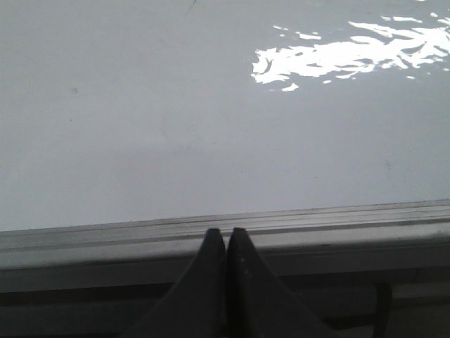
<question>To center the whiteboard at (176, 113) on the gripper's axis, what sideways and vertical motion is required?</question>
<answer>Left by 1.0 inches / up by 1.0 inches.</answer>
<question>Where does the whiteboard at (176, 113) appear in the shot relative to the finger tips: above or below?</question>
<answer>Above.</answer>
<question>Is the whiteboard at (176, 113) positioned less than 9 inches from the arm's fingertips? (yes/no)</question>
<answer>Yes.</answer>
